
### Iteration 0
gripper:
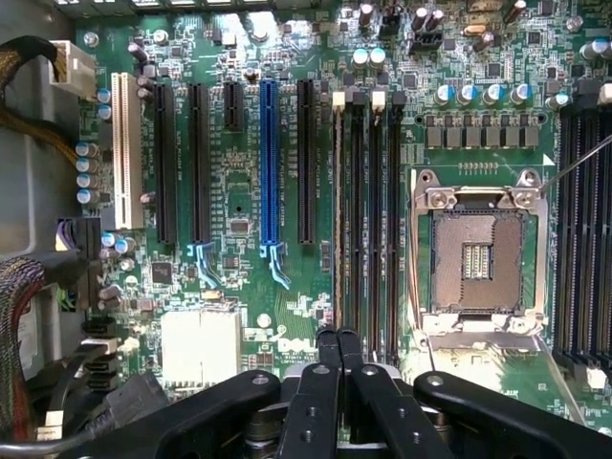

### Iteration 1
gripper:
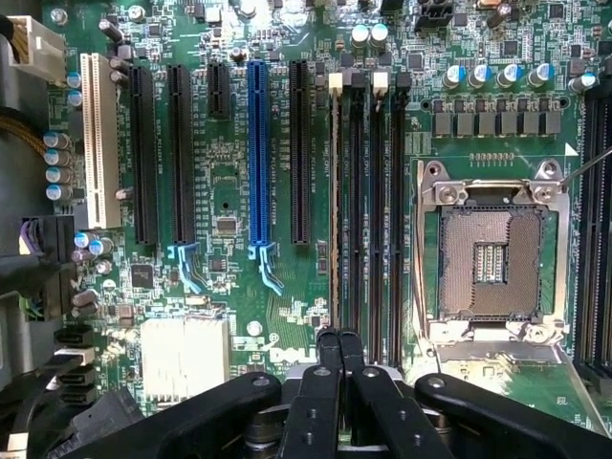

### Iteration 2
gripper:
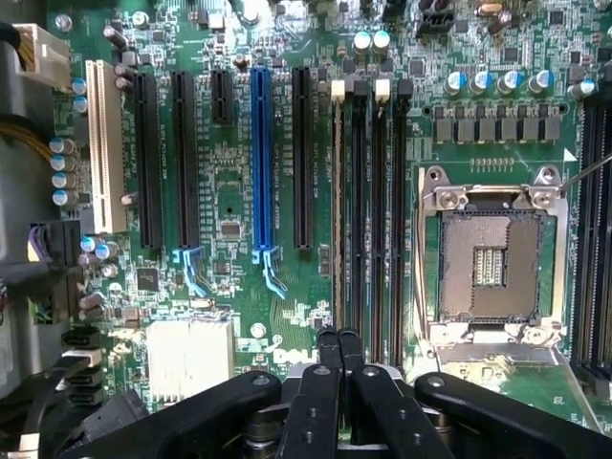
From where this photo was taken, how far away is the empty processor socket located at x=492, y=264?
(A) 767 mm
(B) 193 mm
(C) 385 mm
(B)
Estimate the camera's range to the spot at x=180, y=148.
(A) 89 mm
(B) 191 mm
(B)
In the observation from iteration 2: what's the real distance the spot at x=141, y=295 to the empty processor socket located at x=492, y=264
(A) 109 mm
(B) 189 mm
(B)
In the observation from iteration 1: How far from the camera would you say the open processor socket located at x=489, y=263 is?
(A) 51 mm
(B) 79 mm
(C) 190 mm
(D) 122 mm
(C)
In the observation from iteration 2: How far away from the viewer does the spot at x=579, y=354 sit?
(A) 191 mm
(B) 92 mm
(A)
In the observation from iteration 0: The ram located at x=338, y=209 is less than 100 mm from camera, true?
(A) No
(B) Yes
(A)
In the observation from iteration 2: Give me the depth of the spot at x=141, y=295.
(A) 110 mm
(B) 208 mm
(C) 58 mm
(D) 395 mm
(B)
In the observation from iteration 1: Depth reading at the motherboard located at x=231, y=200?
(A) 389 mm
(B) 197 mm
(B)
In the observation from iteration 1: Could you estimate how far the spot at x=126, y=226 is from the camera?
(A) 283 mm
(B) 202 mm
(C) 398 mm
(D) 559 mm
(B)
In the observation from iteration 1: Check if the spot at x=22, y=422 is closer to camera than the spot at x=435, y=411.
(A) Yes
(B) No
(B)
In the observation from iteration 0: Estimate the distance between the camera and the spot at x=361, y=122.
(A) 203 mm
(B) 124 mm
(A)
